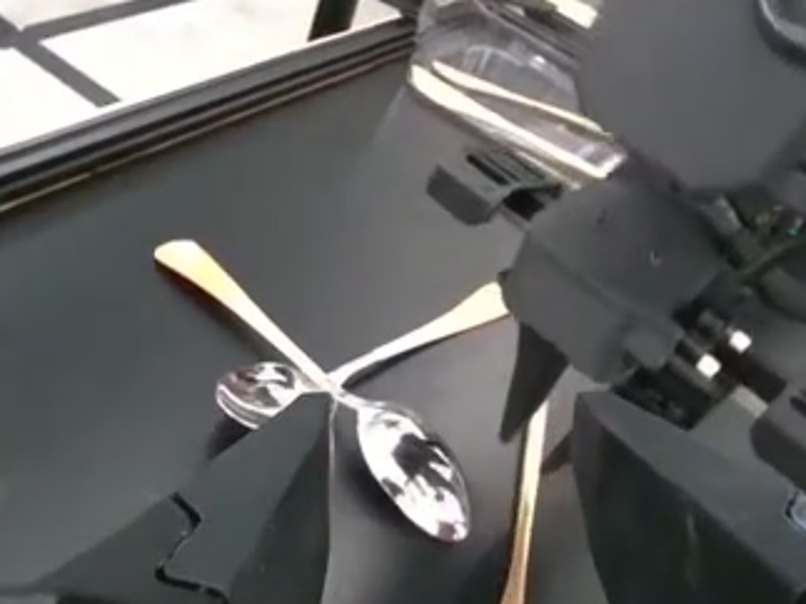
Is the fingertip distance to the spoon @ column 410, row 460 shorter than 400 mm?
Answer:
Yep
